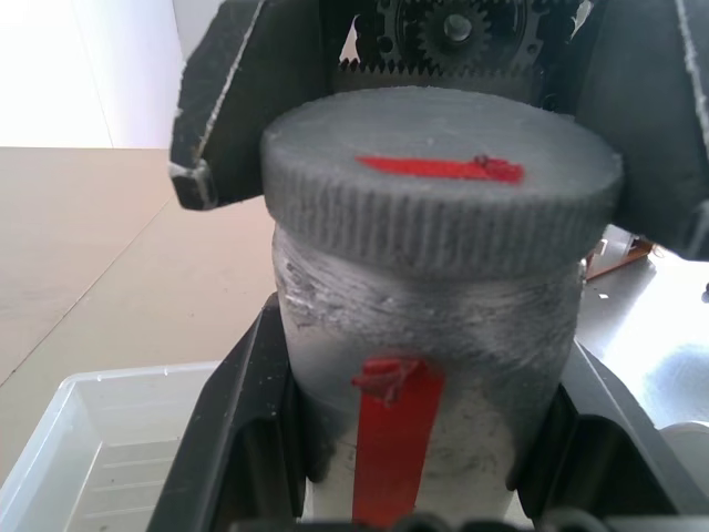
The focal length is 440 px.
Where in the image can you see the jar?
(427, 365)

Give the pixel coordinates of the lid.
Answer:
(440,177)

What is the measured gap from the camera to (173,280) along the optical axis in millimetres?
384

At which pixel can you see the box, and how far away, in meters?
(93, 444), 0.231 meters

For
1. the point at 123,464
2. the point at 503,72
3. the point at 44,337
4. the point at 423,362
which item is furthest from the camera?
the point at 44,337

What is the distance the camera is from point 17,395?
0.880 feet

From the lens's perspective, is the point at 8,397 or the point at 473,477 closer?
the point at 473,477

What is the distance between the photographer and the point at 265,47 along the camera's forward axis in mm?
59

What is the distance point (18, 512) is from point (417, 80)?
0.740 feet

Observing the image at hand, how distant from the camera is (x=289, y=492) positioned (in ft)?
0.210

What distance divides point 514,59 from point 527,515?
8.0cm

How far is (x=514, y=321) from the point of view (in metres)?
0.054

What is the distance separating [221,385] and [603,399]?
2.13 inches

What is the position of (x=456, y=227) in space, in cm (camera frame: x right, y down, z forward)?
(1.2, -0.5, 5.2)

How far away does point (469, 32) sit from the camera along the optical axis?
0.082 m

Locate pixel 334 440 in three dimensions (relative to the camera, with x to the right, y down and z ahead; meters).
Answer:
(-0.003, 0.025, 0.063)

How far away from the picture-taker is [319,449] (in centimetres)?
6.6

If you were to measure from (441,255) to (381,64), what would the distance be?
0.051m

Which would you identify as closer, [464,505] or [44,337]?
[464,505]

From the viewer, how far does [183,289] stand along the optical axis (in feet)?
1.221
